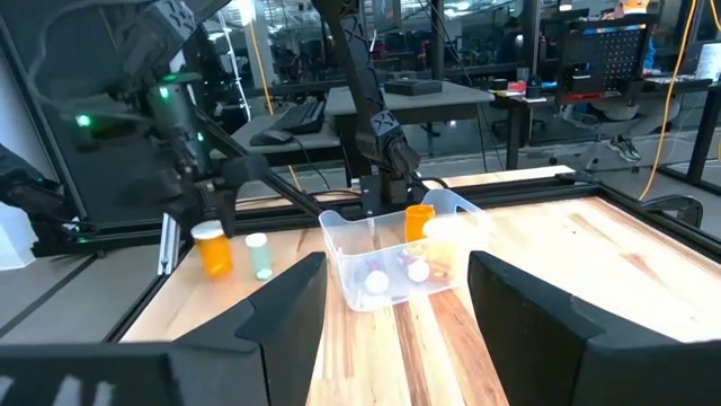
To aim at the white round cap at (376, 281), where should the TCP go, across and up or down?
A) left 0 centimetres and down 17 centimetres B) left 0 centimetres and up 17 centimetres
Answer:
A) left 0 centimetres and down 17 centimetres
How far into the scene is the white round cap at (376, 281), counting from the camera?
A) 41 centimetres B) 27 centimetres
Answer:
A) 41 centimetres
